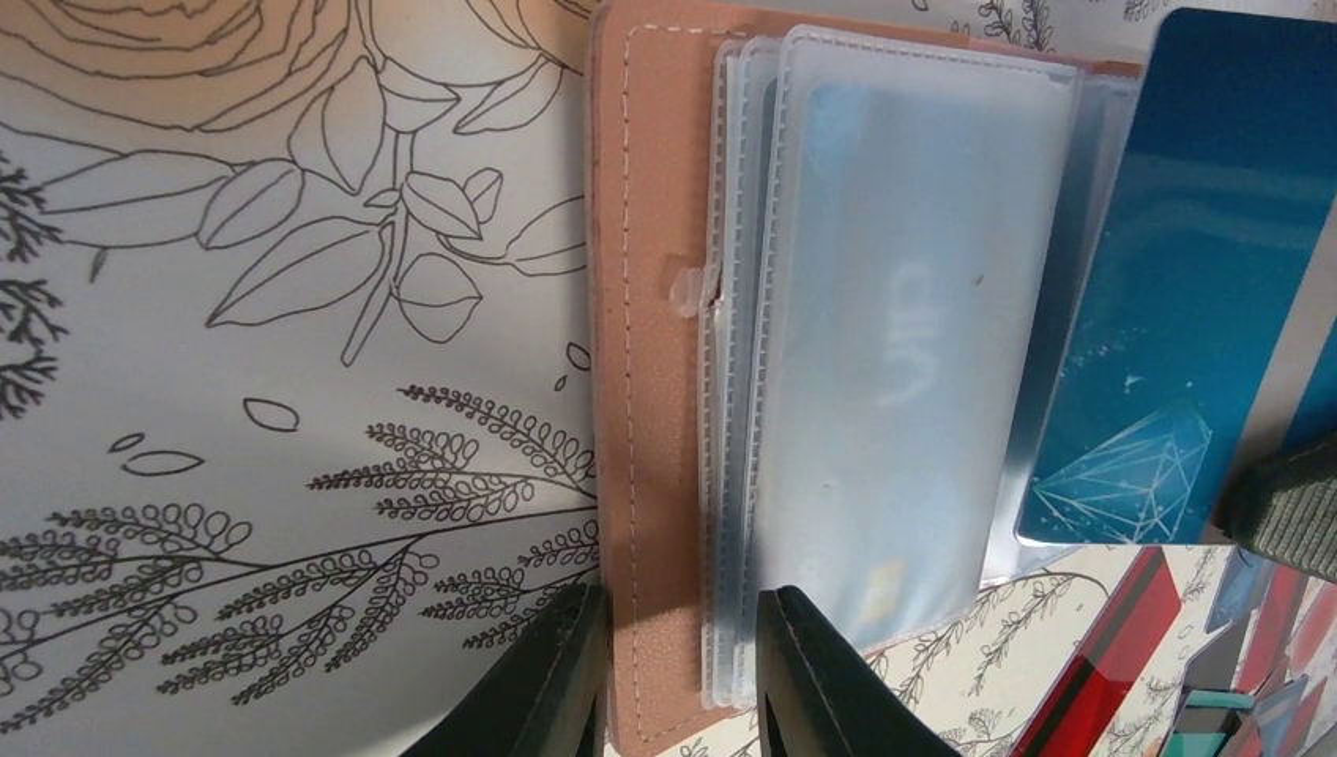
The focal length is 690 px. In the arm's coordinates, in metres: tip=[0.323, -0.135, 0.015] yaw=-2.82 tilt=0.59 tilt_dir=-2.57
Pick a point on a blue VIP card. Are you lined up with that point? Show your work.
Blue VIP card: at (1205, 314)
Spot straight below the gripper: (675, 614)
Offset right in the picture ≈ 0.084 m
Offset up in the picture ≈ 0.037 m
Picture right, in the arm's axes = (cos(yaw), sin(yaw)) = (cos(-2.82), sin(-2.82)) = (-0.949, -0.316)
Picture up, in the arm's axes = (-sin(yaw), cos(yaw)) = (0.316, -0.949)
Move = offset right × picture right + offset up × picture up = 0.084 × (-0.949, -0.316) + 0.037 × (0.316, -0.949) = (-0.068, -0.062) m
Target = tip + move = (0.323, -0.135) + (-0.068, -0.062) = (0.255, -0.197) m
Length of the move = √((-0.068)² + (-0.062)²) = 0.092 m
Lined up (within 0.02 m)? 0.092 ≥ 0.02, so no
